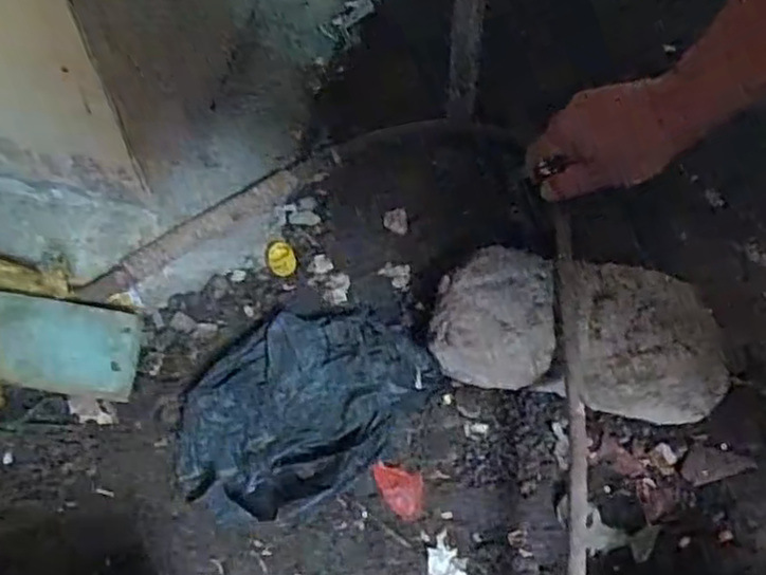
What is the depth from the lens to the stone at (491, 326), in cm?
60.6
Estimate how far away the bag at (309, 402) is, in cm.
56.7
